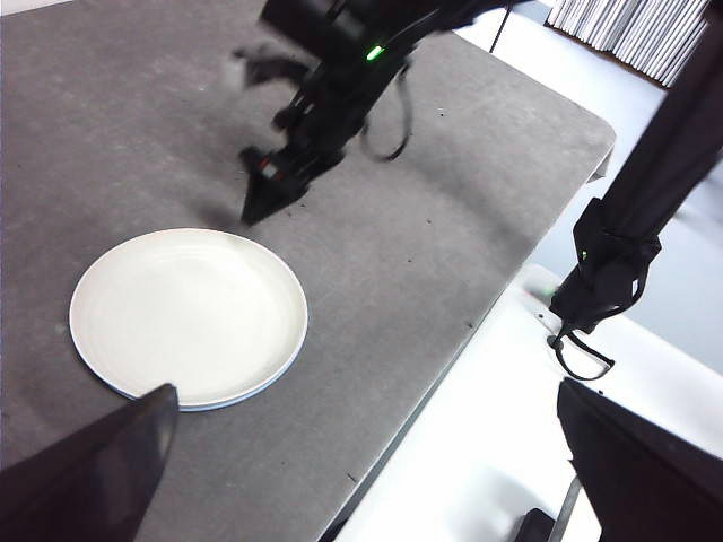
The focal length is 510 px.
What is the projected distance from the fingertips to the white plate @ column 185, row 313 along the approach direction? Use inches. approx. 13.7 in
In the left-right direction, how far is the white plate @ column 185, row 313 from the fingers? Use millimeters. 179 mm left
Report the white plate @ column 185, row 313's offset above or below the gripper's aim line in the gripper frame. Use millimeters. 141 mm down
